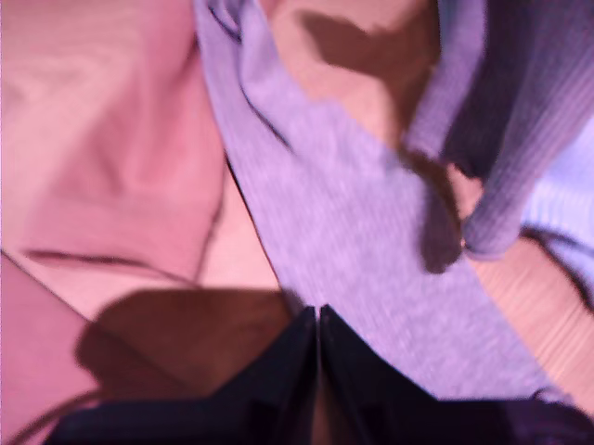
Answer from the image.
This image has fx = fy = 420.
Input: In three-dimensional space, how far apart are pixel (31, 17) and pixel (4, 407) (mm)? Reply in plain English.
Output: Approximately 205 mm.
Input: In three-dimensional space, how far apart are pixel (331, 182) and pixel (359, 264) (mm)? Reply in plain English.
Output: Approximately 42 mm.
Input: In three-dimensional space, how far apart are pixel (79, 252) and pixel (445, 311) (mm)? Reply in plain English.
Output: Approximately 143 mm.
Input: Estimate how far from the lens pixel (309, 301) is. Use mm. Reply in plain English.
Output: 169 mm or so.
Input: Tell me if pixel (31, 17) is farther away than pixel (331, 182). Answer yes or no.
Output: Yes
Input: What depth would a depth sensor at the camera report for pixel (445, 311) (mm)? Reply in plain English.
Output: I'd estimate 173 mm.
